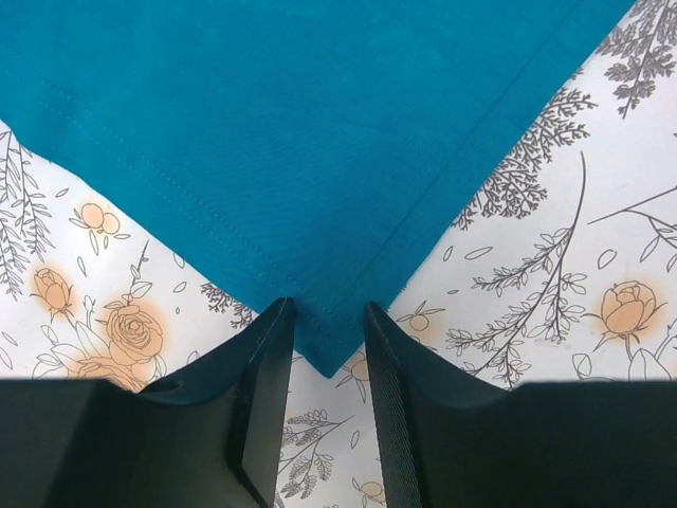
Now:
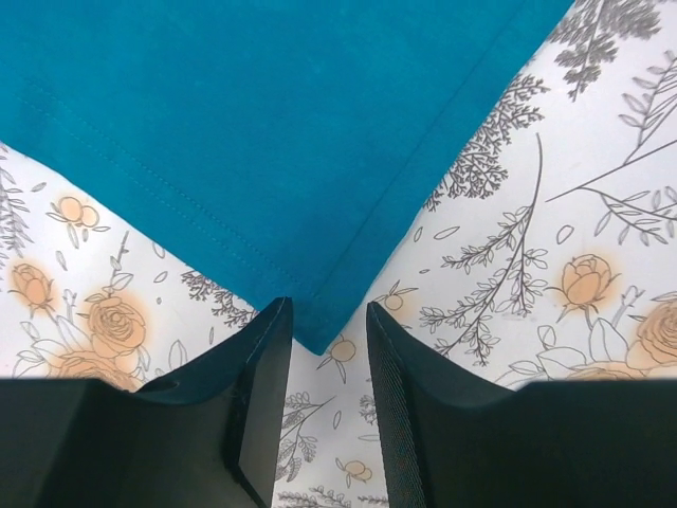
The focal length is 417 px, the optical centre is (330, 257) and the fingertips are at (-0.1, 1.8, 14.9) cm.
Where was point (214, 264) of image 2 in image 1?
[229, 275]
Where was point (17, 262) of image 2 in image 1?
[38, 267]
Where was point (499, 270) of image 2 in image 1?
[533, 294]
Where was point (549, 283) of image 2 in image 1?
[587, 309]
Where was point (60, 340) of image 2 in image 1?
[79, 345]
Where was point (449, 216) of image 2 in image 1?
[481, 235]
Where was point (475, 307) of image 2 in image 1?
[505, 331]
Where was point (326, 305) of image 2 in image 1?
[342, 324]
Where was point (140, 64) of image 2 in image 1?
[163, 68]
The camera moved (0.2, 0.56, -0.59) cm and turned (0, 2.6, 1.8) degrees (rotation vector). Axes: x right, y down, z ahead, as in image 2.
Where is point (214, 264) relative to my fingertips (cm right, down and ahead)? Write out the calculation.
Same point in image 1: (229, 275)
Lens distortion: small
Corrected for the turn = (229, 275) rotated by (0, -2.6, -1.8) degrees = (209, 279)
Shift in y = 279 − 264 = 15 px
Pixels from centre = 279 − 257 = 22 px
Depth = (focal length × move down − pixels from centre × move ahead) ÷ shift = (417 × 0.56 − 22 × (-0.59)) ÷ 15 = (233.52 − (-12.98)) ÷ 15 = 246.5 ÷ 15 = 16.4 cm
Right of the camera = (x − centre x) × depth ÷ focal length = (214 − 330) × 16.4 ÷ 417 = -4.6 cm
Down from the camera = (y − centre y) × depth ÷ focal length = (264 − 257) × 16.4 ÷ 417 = 0.3 cm
Offset = (right, down, depth) − fingertips = (-4.6, 0.3, 16.4) − (-0.1, 1.8, 14.9) = (-4.5, -1.5, 1.5) cm
Between the fingers? no
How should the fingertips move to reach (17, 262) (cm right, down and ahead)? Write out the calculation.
Same point in image 1: (38, 267)
Lens distortion: small
Corrected for the turn = (38, 267) rotated by (0, -2.6, -1.8) degrees = (9, 277)
Shift in y = 277 − 262 = 15 px
Pixels from centre = 277 − 257 = 20 px
Depth = (focal length × move down − pixels from centre × move ahead) ÷ shift = (417 × 0.56 − 20 × (-0.59)) ÷ 15 = (233.52 − (-11.8)) ÷ 15 = 245.32 ÷ 15 = 16.4 cm
Right of the camera ≈ -12.5 cm
Down from the camera ≈ 0.2 cm
Offset = (right, down, depth) − fingertips = (-12.5, 0.2, 16.4) − (-0.1, 1.8, 14.9) = (-12.4, -1.6, 1.5) cm
Between the fingers? no
